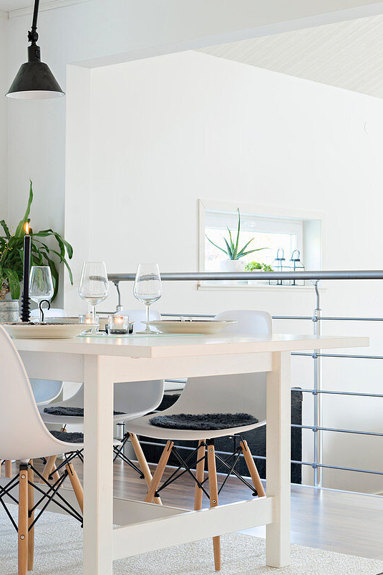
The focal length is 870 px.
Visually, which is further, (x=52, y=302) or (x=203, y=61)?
(x=203, y=61)

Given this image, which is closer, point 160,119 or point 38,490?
point 38,490

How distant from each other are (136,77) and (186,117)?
1.70 ft

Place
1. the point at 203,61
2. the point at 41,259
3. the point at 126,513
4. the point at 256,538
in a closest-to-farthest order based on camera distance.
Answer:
the point at 126,513
the point at 256,538
the point at 41,259
the point at 203,61

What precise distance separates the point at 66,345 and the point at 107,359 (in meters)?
0.11

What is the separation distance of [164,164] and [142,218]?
0.42 meters

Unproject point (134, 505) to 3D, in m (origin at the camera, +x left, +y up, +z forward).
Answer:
(0.17, -0.65, 2.58)

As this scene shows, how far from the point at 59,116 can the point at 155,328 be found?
8.26ft

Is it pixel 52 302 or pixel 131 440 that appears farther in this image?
pixel 52 302

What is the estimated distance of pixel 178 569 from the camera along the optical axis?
2740 mm

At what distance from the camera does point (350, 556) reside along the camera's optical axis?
2.89 meters

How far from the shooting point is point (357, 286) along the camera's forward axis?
7.30 m

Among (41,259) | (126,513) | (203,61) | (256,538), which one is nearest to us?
(126,513)

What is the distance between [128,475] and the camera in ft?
13.9

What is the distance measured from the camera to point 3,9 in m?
5.10

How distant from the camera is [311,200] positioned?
688 centimetres

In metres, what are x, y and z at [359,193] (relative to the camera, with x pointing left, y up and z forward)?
(-1.43, 0.80, 7.40)

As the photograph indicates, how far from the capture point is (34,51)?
11.3ft

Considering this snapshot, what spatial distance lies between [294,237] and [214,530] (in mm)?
4585

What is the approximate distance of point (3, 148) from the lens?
17.0 ft

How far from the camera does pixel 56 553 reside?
292cm

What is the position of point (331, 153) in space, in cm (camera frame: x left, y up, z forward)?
(-115, 110, 710)

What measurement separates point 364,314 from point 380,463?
140 centimetres
